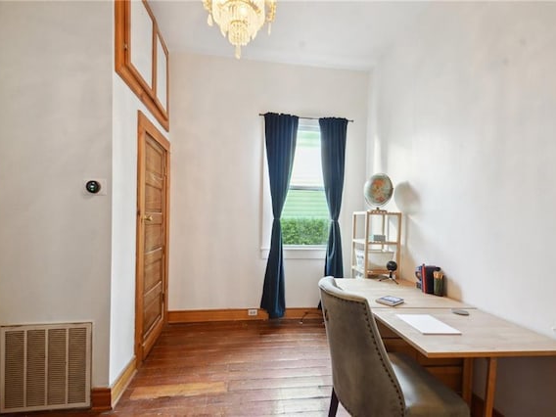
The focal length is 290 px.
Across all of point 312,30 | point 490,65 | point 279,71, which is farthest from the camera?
point 279,71

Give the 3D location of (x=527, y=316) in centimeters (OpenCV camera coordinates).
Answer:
(131, 57, 149)

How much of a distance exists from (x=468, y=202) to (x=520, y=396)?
3.68 ft

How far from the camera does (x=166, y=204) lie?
3.22 m

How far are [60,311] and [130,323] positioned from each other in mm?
509

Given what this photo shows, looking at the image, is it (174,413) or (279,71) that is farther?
(279,71)

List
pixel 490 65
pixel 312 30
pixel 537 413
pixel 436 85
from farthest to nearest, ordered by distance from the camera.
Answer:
pixel 312 30
pixel 436 85
pixel 490 65
pixel 537 413

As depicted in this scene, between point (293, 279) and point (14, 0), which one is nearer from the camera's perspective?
point (14, 0)

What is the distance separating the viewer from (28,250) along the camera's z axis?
1849 mm

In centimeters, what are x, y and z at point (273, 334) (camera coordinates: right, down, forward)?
(-4, 131, 304)

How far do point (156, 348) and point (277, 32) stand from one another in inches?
128

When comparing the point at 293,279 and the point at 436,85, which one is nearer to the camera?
the point at 436,85

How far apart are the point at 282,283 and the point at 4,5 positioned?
123 inches

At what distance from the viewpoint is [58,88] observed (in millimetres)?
1877

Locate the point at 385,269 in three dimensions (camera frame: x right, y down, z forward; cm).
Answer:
(102, 58, 274)

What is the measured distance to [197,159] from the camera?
3353 millimetres

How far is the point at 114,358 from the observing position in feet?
6.45

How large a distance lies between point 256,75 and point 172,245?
2.19 metres

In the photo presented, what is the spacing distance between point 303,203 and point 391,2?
2.13m

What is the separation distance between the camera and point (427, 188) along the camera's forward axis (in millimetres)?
2370

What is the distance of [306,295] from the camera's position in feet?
11.5

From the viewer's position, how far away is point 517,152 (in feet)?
5.14

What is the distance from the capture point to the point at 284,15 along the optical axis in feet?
8.62
